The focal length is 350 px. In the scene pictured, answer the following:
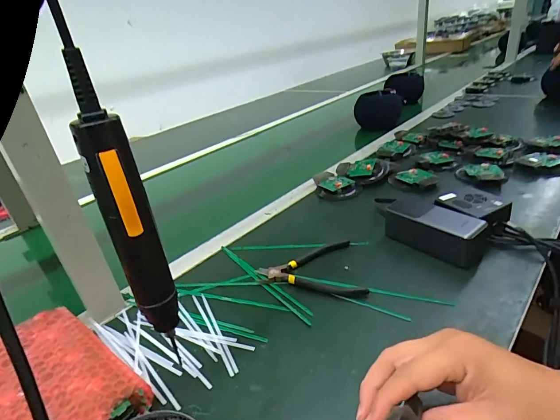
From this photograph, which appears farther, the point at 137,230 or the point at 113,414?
the point at 113,414

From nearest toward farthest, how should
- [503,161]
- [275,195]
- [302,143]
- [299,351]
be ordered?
1. [299,351]
2. [503,161]
3. [302,143]
4. [275,195]

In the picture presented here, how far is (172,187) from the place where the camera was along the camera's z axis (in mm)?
1171

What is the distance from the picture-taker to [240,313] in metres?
0.433

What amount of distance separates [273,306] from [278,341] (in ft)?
0.181

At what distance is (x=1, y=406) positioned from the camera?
1.042 feet

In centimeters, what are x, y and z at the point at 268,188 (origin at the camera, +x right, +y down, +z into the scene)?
(-4.2, -8.2, 130.1)

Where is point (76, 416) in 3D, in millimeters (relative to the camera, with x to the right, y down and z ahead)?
(-176, 179, 300)

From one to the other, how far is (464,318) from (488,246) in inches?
5.42

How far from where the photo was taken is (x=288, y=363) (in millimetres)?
362

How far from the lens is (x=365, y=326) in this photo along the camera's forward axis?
39.6cm

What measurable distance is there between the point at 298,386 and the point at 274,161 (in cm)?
94.6

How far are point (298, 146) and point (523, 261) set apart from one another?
836 millimetres

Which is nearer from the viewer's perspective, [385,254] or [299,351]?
[299,351]

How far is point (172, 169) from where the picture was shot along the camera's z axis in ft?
3.741

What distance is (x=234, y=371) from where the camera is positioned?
362 mm

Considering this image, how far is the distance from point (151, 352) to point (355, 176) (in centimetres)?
49.0

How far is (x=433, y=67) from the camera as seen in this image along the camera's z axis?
1.867m

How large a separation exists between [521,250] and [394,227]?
0.166 meters

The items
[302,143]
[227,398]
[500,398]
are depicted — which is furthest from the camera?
[302,143]

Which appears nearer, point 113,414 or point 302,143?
point 113,414

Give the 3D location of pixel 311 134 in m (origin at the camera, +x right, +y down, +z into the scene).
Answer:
(0.104, -0.248, 1.142)

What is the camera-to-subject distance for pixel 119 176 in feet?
0.748
